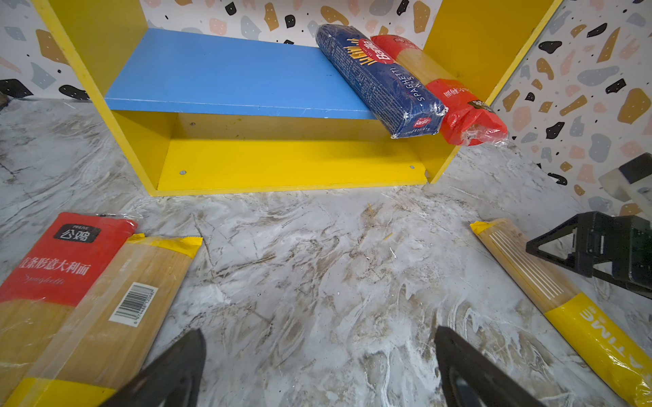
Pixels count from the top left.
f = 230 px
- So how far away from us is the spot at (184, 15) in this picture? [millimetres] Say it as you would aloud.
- four hundred twenty-seven millimetres
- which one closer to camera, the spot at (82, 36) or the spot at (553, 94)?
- the spot at (82, 36)
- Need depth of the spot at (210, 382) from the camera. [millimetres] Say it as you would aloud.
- two hundred thirty-three millimetres
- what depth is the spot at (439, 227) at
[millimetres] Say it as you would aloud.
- four hundred three millimetres
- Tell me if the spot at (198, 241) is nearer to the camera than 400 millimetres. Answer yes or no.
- yes
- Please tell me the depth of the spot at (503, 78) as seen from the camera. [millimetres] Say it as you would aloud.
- three hundred seventeen millimetres
